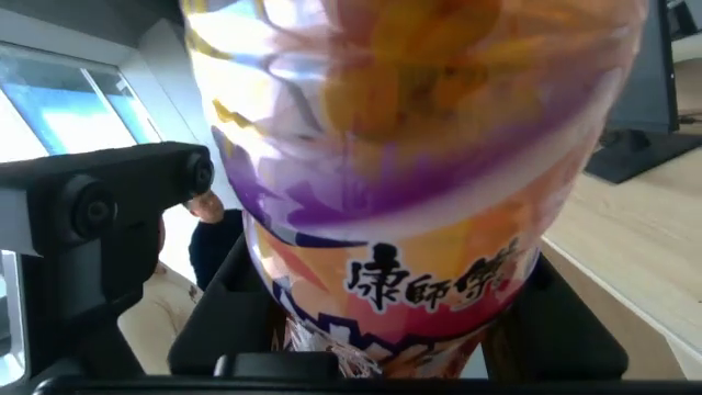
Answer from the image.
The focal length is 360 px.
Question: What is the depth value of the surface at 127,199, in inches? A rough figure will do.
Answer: 5 in.

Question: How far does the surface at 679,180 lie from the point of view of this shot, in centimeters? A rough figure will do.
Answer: 68 cm.

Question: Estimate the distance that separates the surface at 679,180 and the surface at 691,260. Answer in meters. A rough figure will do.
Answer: 0.27 m.

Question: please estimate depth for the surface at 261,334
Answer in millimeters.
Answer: 70 mm.

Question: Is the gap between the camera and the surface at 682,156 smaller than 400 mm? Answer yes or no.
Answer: No.

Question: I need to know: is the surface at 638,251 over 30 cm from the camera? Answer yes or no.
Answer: Yes.

